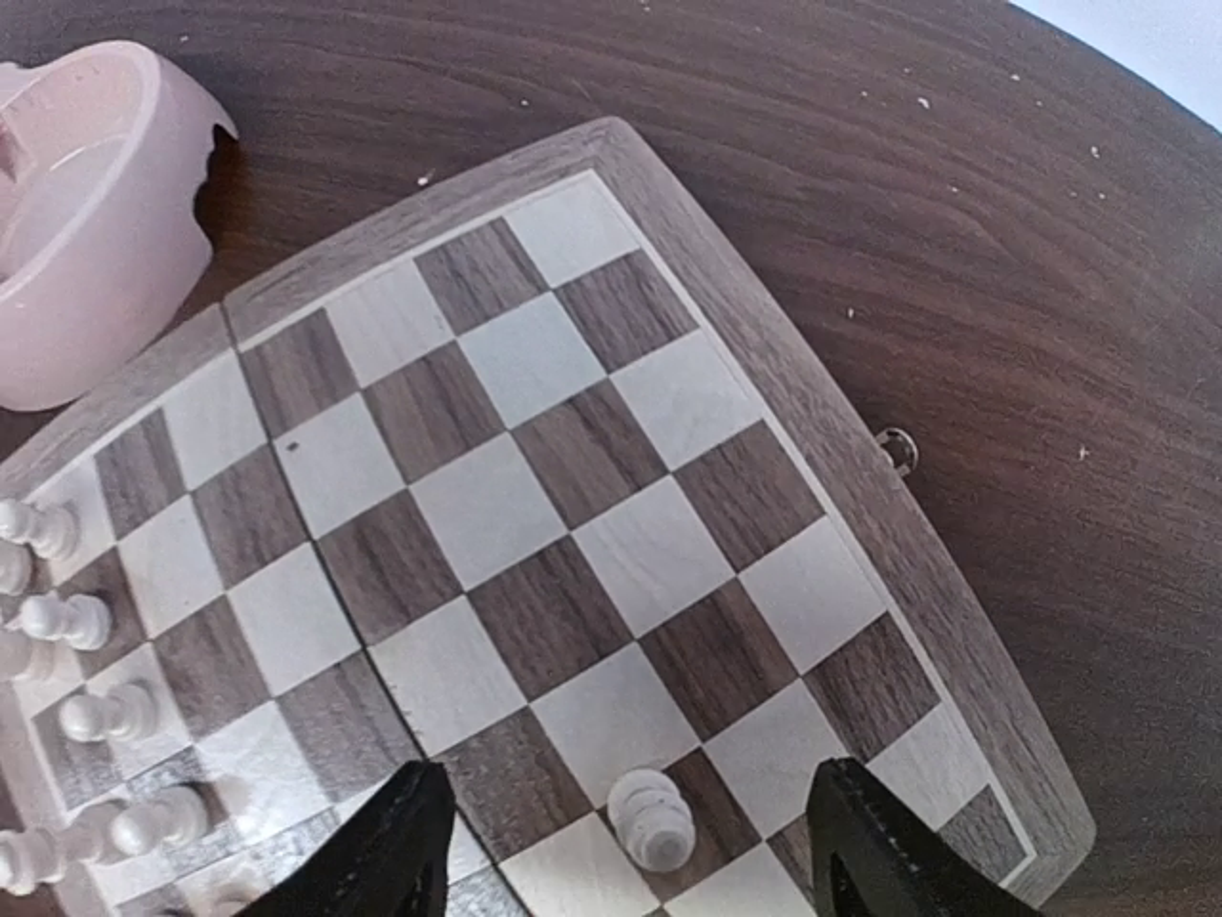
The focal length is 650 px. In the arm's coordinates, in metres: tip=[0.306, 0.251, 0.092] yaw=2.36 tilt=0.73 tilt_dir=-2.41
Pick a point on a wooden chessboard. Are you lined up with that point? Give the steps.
Wooden chessboard: at (503, 495)
Where the gripper would land if lowered vertically: (620, 754)
Gap right in the image ~ -0.028 m
Gap up in the image ~ 0.064 m
Image right, in the arm's axes = (cos(yaw), sin(yaw)) = (cos(2.36), sin(2.36)) = (-0.710, 0.704)
Image up, in the arm's axes = (-sin(yaw), cos(yaw)) = (-0.704, -0.710)
Move = gap right * image right + gap up * image up = -0.028 * (-0.710, 0.704) + 0.064 * (-0.704, -0.710) = (-0.025, -0.065) m
Target = tip + move = (0.306, 0.251) + (-0.025, -0.065) = (0.281, 0.186) m
Distance to move = sqrt((-0.025)**2 + (-0.065)**2) = 0.070 m
Lined up (within 0.02 m)? 0.070 >= 0.02, so no
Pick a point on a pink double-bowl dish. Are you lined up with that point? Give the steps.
Pink double-bowl dish: at (107, 125)
Where the gripper would land if lowered vertically: (620, 754)
Gap right in the image ~ -0.223 m
Gap up in the image ~ 0.226 m
Image right, in the arm's axes = (cos(yaw), sin(yaw)) = (cos(2.36), sin(2.36)) = (-0.710, 0.704)
Image up, in the arm's axes = (-sin(yaw), cos(yaw)) = (-0.704, -0.710)
Move = gap right * image right + gap up * image up = -0.223 * (-0.710, 0.704) + 0.226 * (-0.704, -0.710) = (-0.001, -0.317) m
Target = tip + move = (0.306, 0.251) + (-0.001, -0.317) = (0.305, -0.066) m
Distance to move = sqrt((-0.001)**2 + (-0.317)**2) = 0.317 m
Lined up (within 0.02 m)? 0.317 >= 0.02, so no
